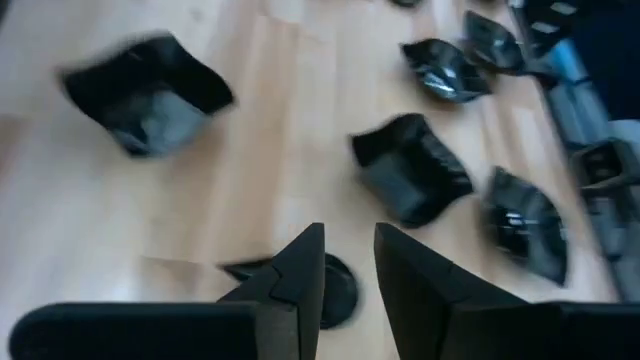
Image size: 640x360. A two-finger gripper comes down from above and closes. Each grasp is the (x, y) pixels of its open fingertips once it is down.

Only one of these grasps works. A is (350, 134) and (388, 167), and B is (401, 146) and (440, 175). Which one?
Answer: A

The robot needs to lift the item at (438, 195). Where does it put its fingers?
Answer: [[358, 128], [392, 169]]

